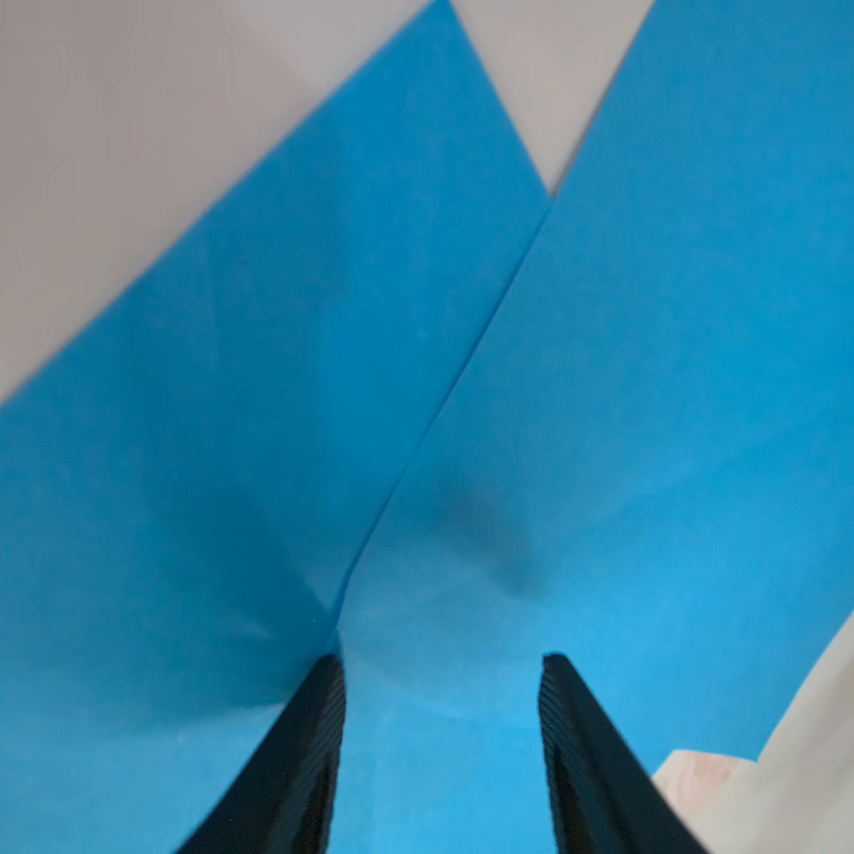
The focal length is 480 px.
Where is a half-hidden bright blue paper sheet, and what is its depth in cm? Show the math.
Pixel: (42, 660)
Opposite edges: (51, 361), (323, 650)
Apparent size = √((323 − 51)² + (650 − 361)²) = 397 px
Physical size ≈ 6.3 cm
Depth = focal length × physical size ÷ apparent size = 480 × 6.3 ÷ 397 = 7.6 cm
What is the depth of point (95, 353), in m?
0.065
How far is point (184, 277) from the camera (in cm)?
6.6
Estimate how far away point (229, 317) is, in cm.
6.9
